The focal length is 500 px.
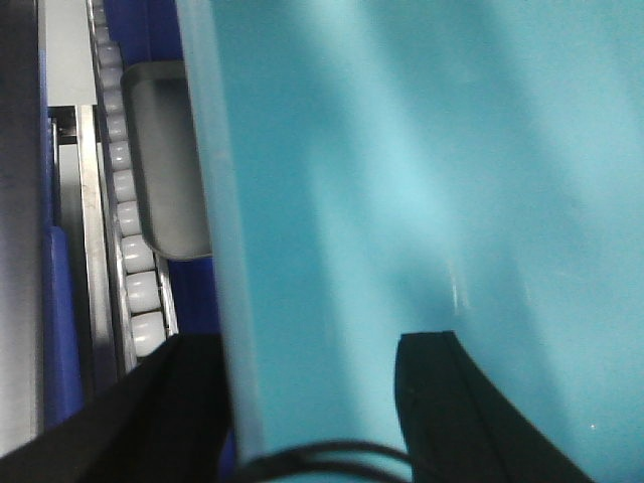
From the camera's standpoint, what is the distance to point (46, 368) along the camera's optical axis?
0.289 metres

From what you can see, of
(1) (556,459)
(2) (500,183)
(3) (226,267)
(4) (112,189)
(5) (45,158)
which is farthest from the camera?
(4) (112,189)

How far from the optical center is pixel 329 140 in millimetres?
212

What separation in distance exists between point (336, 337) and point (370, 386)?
0.081 feet

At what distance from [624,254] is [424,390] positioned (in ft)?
0.534

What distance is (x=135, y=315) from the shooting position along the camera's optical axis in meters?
0.445

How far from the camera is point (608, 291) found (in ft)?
0.671

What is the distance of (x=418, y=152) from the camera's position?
20.8cm

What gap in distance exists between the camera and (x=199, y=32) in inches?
5.12

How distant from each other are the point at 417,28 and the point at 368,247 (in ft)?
0.312

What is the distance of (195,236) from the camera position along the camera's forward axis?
0.447 metres

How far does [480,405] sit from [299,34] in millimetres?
180

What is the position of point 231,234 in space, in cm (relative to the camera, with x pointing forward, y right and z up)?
(12.5, -2.0, -0.4)

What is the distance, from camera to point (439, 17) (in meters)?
0.213

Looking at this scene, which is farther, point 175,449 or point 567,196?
point 567,196

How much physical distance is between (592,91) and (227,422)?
0.665 ft

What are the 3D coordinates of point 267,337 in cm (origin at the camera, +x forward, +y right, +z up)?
(21.1, -1.9, -5.0)

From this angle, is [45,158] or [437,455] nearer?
[437,455]

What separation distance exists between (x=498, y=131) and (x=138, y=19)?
0.378 m

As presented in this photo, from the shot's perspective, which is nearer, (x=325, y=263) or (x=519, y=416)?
(x=519, y=416)

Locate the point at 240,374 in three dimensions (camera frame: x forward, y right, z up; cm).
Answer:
(9.5, -1.3, -3.0)

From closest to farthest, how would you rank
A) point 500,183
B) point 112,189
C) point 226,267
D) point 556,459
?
1. point 556,459
2. point 226,267
3. point 500,183
4. point 112,189

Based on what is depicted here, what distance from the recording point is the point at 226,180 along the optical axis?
0.403ft
